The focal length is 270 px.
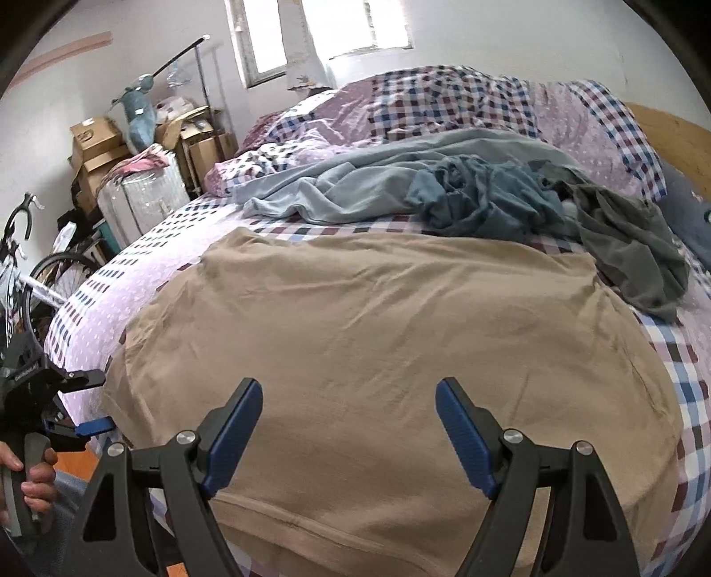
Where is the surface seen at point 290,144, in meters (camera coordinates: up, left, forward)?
(0.524, 0.193, 0.749)

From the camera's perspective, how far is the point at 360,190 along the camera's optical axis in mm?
437

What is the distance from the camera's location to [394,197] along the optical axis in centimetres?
40.3

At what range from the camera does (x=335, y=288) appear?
23.6cm

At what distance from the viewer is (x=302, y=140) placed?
2.469 feet

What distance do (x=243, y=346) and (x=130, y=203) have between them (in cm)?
124.6

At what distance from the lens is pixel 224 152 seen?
128.3 centimetres

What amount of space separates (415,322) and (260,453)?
0.137 meters

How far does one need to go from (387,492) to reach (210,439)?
10.0 cm

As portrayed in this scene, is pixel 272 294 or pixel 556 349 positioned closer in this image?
pixel 556 349

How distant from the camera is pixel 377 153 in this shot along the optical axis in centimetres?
58.0

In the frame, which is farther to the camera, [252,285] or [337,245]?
[337,245]

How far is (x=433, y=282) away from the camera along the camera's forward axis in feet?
0.726

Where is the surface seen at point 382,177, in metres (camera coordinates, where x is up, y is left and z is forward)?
(0.218, -0.053, 0.416)

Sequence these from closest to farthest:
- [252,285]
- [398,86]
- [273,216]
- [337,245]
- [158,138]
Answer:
[252,285], [337,245], [273,216], [398,86], [158,138]

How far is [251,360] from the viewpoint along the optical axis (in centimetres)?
20.5

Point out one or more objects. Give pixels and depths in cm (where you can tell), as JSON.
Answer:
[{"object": "wooden headboard", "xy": [671, 133]}, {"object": "wrapped suitcase", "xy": [142, 200], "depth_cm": 94.3}, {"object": "bicycle", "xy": [46, 292]}, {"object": "tan garment", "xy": [378, 337], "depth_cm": 18.5}, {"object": "checked bed sheet", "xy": [685, 391]}]

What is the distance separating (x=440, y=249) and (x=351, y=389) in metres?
0.193
